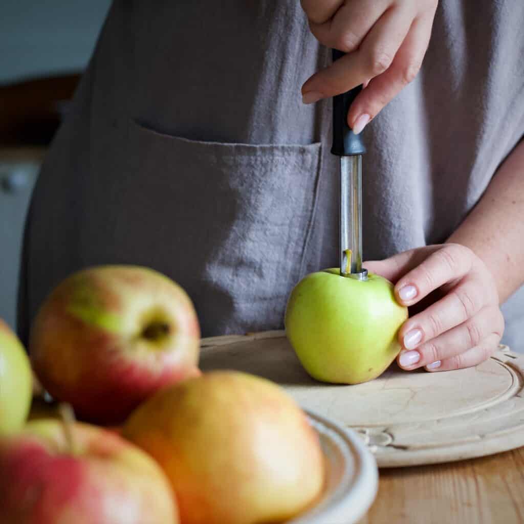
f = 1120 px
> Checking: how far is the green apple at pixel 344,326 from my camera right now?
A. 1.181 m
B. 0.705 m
B.
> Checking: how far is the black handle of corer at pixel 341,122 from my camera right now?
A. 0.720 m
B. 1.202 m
A.
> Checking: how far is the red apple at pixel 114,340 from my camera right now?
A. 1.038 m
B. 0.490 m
B.
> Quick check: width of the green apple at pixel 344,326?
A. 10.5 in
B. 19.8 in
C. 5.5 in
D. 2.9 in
D.
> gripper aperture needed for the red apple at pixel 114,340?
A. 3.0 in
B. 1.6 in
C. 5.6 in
A.
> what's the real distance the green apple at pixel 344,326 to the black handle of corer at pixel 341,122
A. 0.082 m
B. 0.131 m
B.
